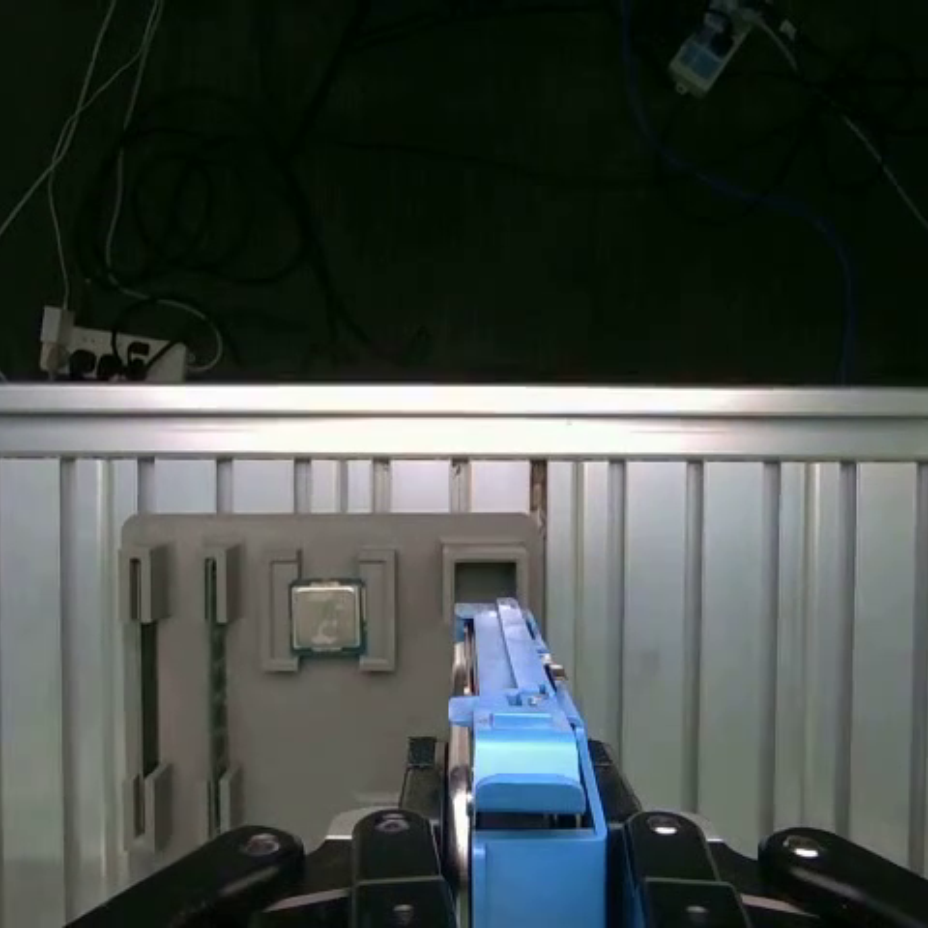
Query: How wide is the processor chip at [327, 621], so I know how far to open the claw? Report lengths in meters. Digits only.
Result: 0.034
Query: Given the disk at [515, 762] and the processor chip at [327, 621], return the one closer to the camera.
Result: disk
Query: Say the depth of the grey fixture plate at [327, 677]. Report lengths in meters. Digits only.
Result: 0.380
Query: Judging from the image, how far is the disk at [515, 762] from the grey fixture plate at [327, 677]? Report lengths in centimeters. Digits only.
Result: 27.4
